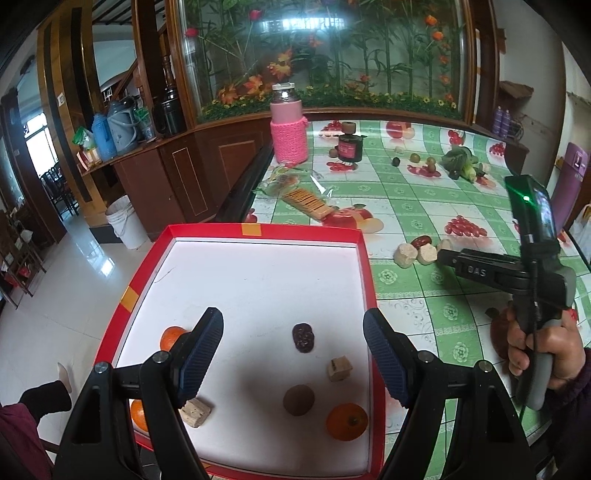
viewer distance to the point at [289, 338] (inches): 7.8
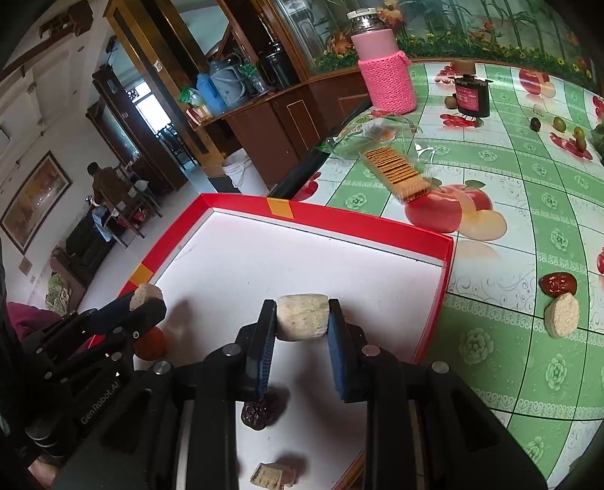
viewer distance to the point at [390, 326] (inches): 4.7
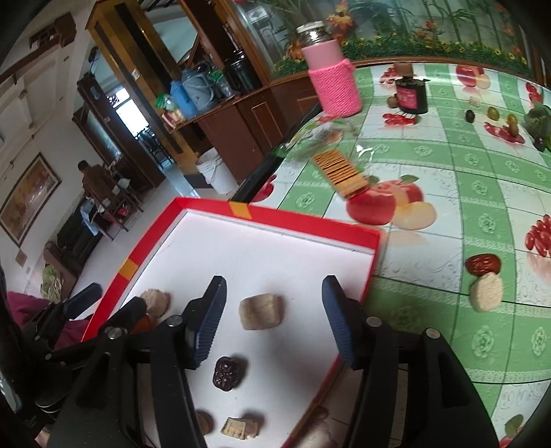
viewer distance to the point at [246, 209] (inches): 8.0
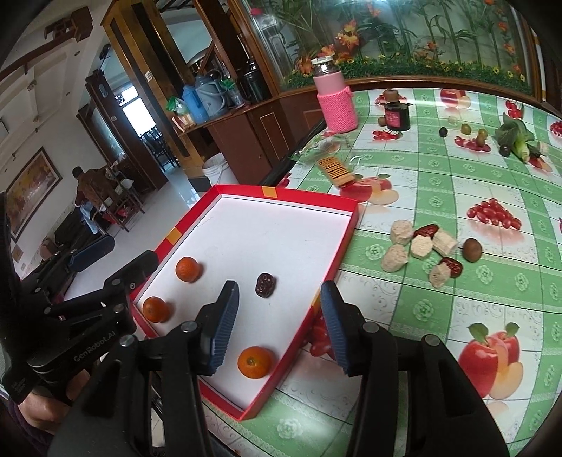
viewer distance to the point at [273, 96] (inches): 49.1
